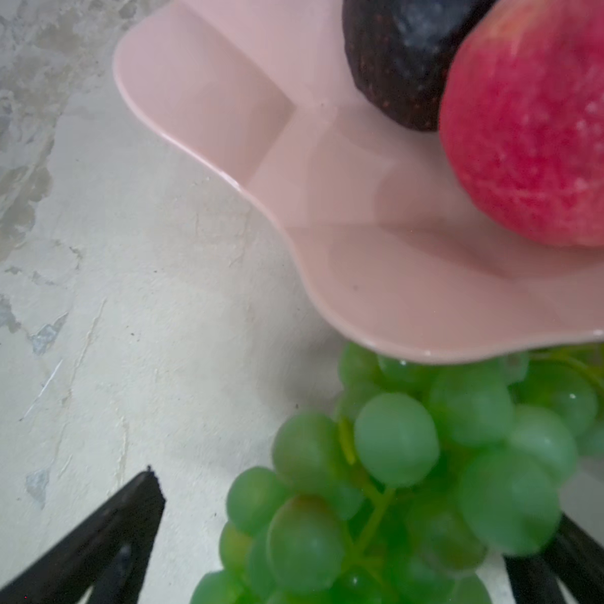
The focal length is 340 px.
Operator: If we drive the gripper forward 30 mm, do the fingertips go past the point where they'd be even with the avocado at pixel (402, 36)? Yes or no?
Robot: No
Operator: Which sideways direction should the gripper take to line up with the avocado at pixel (402, 36)?
Robot: Right
Operator: Answer right or left: which side of the pale-pink fruit bowl at pixel (422, 280) is the gripper on in the image?
Robot: Left
